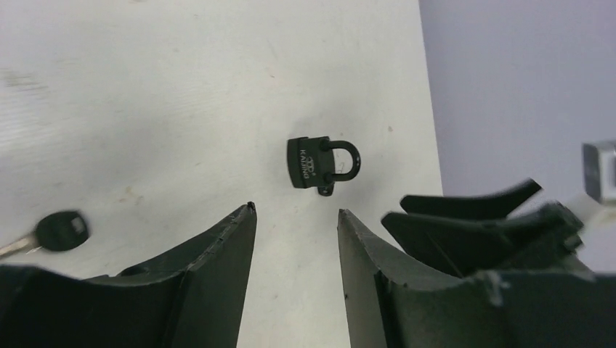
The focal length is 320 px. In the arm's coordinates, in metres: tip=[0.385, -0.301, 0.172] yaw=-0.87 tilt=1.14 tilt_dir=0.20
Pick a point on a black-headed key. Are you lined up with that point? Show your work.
Black-headed key: at (60, 233)
Going straight down, the gripper lands at: (165, 202)
Offset right in the image: about -0.069 m
Offset up in the image: about -0.018 m
Image right, in the arm's axes = (cos(yaw), sin(yaw)) = (cos(-0.87), sin(-0.87)) = (0.645, -0.764)
Image up, in the arm's axes = (-sin(yaw), cos(yaw)) = (0.764, 0.645)
Move = offset right * image right + offset up * image up = -0.069 * (0.645, -0.764) + (-0.018) * (0.764, 0.645) = (-0.058, 0.041) m
Target = tip + move = (0.385, -0.301) + (-0.058, 0.041) = (0.327, -0.260) m
Length of the move = sqrt((-0.058)^2 + 0.041^2) = 0.071 m
Lined up (within 0.02 m)? 0.071 >= 0.02, so no
